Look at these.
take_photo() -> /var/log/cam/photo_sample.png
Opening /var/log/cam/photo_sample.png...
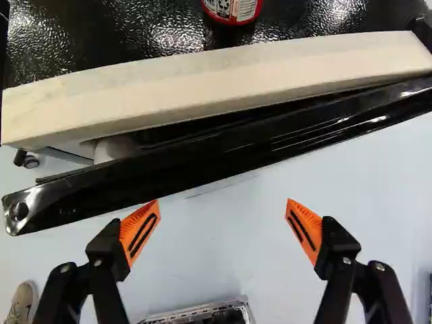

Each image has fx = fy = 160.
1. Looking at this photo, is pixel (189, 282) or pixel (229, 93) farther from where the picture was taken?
Pixel (189, 282)
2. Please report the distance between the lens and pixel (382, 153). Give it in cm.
103.6 centimeters
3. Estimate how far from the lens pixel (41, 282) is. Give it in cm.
79.7 centimeters
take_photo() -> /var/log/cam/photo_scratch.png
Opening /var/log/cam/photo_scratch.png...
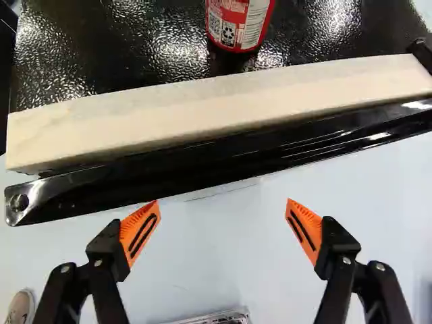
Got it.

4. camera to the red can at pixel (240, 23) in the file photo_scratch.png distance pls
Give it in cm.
12.6 centimeters
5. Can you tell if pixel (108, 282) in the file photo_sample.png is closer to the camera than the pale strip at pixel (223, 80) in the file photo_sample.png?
Yep
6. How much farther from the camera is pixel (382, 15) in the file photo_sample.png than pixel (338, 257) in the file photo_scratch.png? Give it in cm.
6.6 centimeters
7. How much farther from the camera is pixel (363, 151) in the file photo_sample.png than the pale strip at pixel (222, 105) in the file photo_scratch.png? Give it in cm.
88.3 centimeters
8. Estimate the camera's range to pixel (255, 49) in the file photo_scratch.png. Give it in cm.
15.9 centimeters
